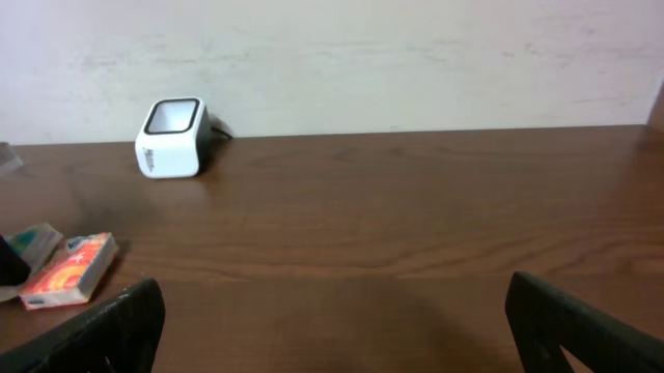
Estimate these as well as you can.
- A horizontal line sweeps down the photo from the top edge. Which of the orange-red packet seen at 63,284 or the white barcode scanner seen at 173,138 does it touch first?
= the white barcode scanner
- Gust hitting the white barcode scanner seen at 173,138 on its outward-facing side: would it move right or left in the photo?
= right
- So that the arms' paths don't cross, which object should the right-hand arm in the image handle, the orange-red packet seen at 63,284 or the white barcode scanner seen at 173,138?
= the white barcode scanner
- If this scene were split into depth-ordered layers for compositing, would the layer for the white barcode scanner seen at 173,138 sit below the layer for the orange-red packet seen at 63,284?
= yes
